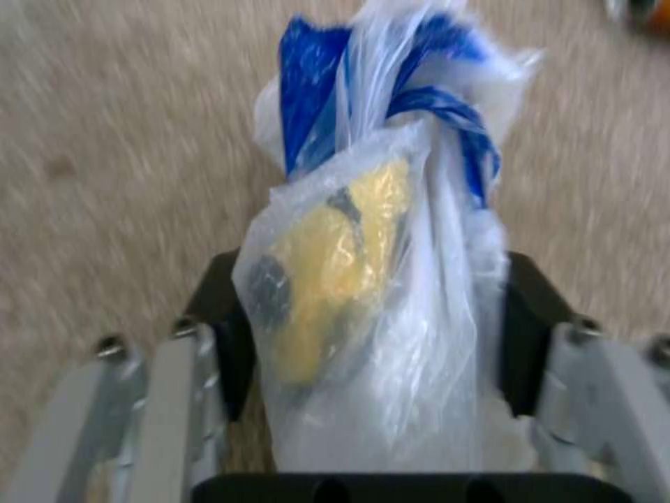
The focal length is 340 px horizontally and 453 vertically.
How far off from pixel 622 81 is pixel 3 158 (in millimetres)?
303

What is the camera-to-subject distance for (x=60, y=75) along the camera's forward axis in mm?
159

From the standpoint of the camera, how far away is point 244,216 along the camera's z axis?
0.138 m

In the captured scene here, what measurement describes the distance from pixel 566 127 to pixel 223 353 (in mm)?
175

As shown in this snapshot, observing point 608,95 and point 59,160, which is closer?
point 59,160

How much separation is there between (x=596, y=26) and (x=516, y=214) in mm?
141

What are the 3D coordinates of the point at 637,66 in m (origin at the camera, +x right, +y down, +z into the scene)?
(0.172, -0.079, 0.190)

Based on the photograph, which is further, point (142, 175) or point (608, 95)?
point (608, 95)

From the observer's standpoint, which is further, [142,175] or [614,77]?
[614,77]

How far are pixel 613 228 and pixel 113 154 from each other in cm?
21.4

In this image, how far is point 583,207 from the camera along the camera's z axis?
144 millimetres

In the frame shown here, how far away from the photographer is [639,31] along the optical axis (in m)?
0.206

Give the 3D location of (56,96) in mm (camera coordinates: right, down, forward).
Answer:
(-129, -54, 154)

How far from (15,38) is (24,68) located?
0.020m

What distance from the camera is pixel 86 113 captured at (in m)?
0.151

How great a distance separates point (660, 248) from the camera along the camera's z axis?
13.8 cm

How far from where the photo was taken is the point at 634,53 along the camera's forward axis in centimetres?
19.5

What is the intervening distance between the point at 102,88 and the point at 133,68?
0.016 m

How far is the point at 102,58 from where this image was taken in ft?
0.541

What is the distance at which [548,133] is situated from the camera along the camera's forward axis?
16.2 cm

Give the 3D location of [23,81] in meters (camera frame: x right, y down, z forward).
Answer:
(-0.146, -0.060, 0.156)
